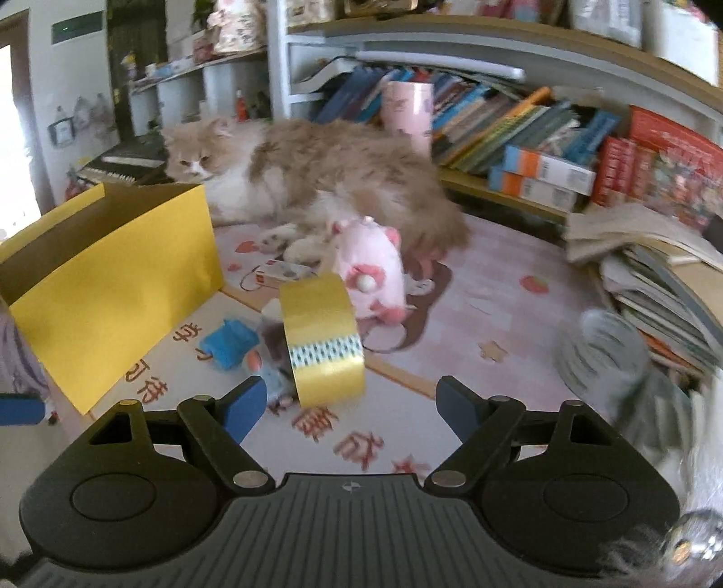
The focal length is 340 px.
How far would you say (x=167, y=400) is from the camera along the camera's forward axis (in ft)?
0.773

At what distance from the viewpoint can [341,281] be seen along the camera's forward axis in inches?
8.55

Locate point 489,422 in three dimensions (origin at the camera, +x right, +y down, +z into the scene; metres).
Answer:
(0.035, 0.030, 0.076)

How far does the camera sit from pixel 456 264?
0.388 meters

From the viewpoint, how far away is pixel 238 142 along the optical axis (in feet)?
1.532

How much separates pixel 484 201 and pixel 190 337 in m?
0.491

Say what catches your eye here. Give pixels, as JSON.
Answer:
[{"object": "grey tape roll", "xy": [601, 353]}]

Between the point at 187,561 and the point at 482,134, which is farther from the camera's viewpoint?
the point at 482,134

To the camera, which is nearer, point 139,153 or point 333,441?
point 333,441

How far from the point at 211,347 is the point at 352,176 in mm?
278

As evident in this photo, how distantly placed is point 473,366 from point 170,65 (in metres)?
1.451

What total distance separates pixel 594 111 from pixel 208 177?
0.659 metres

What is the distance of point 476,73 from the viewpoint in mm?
459

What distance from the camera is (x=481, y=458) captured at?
62 millimetres

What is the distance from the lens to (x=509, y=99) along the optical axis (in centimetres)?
45.2

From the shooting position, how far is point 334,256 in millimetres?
245

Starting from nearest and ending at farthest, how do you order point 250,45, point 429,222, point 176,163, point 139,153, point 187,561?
point 187,561 < point 429,222 < point 176,163 < point 250,45 < point 139,153

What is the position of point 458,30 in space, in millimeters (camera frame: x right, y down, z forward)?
(185, -459, 413)
